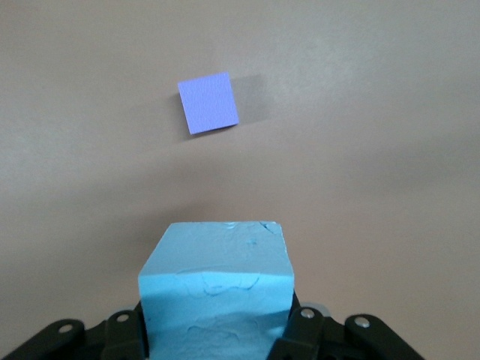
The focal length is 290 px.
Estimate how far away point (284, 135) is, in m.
0.399
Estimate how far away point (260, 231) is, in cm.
15.1
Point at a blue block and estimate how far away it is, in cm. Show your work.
Pixel: (215, 280)
Opposite edges: (139, 290), (292, 290)
Span in the image = 292 - 139 = 153 px
Physical span ≈ 6.0 cm
Distance = focal length · physical span / span in the image = 290 · 6.0 / 153 = 11.4 cm
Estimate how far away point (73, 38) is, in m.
0.367
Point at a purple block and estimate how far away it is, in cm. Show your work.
Pixel: (207, 95)
Opposite edges: (202, 77), (214, 128)
Span in the image = √((214 - 202)² + (128 - 77)²) = 52 px
Physical span ≈ 5.8 cm
Distance = focal length · physical span / span in the image = 290 · 5.8 / 52 = 32.3 cm
